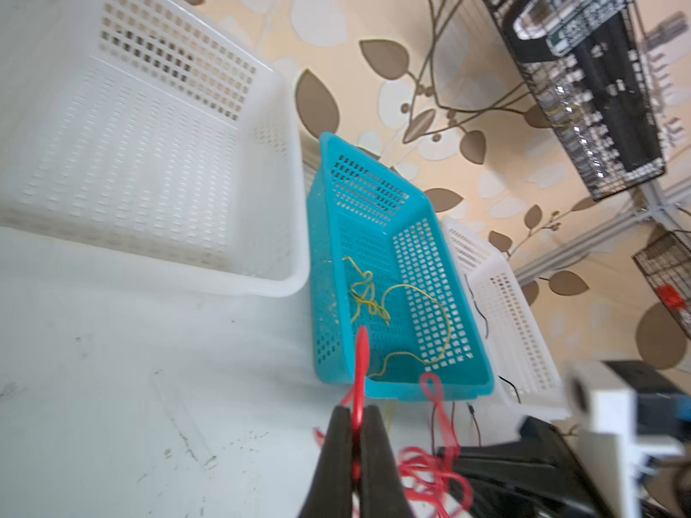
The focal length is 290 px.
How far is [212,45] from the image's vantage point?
38.5 cm

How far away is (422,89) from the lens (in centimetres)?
48.4

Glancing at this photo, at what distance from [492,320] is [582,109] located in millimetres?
435

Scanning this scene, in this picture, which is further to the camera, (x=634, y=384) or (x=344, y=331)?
(x=344, y=331)

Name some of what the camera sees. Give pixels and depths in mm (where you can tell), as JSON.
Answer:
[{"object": "red cable", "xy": [362, 358]}, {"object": "blue basket", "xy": [464, 390], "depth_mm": 330}, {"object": "yellow cable", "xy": [366, 300]}]

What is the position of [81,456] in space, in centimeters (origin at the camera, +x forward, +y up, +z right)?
(20.7, -12.7, -18.2)

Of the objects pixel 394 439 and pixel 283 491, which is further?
pixel 394 439

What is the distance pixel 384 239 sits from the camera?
57.9cm

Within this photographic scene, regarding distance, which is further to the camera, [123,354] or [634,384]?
[123,354]

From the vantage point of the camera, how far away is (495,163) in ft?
1.951

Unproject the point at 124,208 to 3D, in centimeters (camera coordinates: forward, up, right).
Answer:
(30.0, 4.8, -22.1)

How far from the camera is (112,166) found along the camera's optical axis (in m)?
0.314

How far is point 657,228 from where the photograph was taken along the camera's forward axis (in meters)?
0.665

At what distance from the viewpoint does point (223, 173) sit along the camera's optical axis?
0.399 meters

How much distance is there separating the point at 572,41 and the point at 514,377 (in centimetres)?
54.1

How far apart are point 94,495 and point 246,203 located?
0.280 meters

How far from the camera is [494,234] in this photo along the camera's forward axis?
0.760 m

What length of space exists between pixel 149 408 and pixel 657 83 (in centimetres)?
61.4
